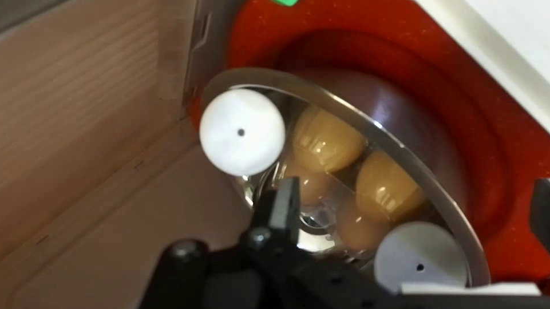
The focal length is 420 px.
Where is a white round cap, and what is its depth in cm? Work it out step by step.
Pixel: (242, 122)
Endpoints: (218, 96), (266, 168)
Size in the image = √((266 - 218)² + (168 - 96)²) = 87 px
Actual size ≈ 4.5 cm
Depth = focal length × actual size / size in the image = 420 × 4.5 / 87 = 21.7 cm
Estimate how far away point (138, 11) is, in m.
0.225
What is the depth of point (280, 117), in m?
0.222
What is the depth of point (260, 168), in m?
0.224
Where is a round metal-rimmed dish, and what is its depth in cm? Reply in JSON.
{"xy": [344, 91], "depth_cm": 19.6}
